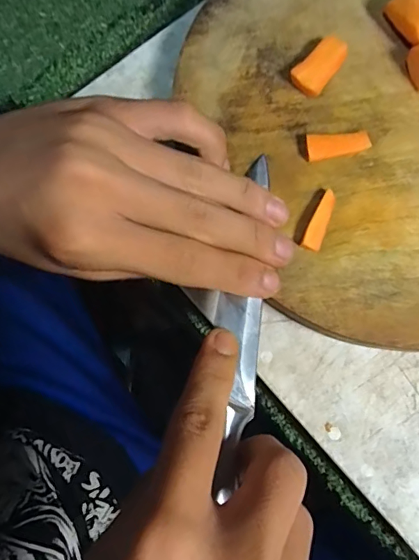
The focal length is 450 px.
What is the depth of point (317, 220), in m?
0.208
